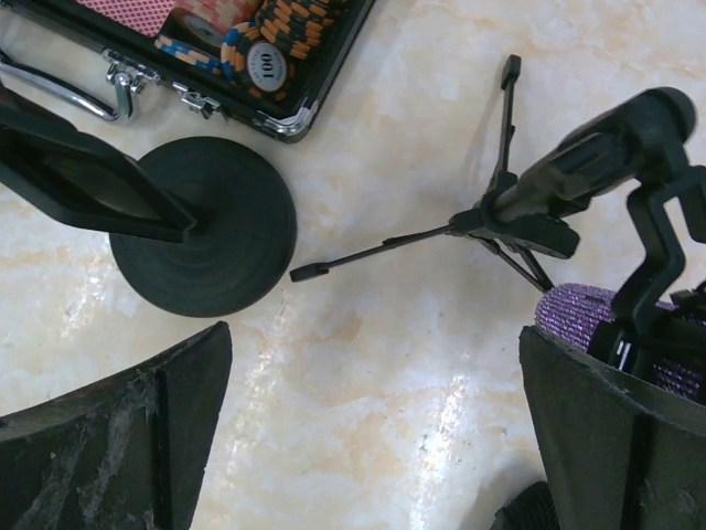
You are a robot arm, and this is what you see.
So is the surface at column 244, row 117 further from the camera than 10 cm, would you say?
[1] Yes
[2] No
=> [1]
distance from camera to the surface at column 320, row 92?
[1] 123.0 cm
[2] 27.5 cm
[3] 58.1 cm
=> [2]
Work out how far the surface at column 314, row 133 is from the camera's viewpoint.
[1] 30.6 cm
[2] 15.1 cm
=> [1]
